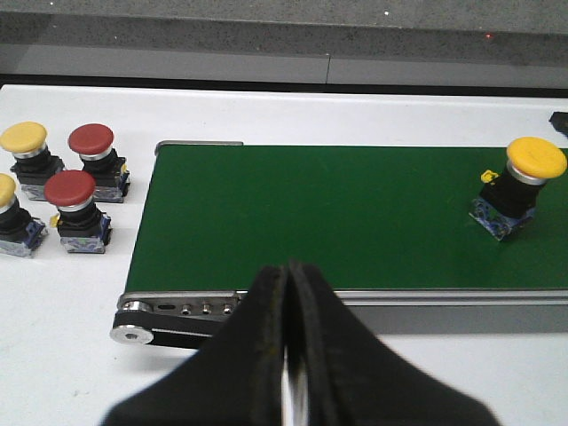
Robot, is the yellow-capped button at pixel (6, 182) under 170 mm from your finger tips? -> No
Robot, how far are your fingertips from the red button at pixel (90, 139), in mm? Leave out the unit. -> 331
What side-to-side motion aligns the claw with the yellow mushroom-head push button at pixel (22, 139), in mm? Leave out the unit. Count right as positive. -> -223
How far in the gripper's pointing direction does the yellow mushroom-head push button at pixel (22, 139) lie beyond the fingertips, in mm? Leave out the unit. -> 282
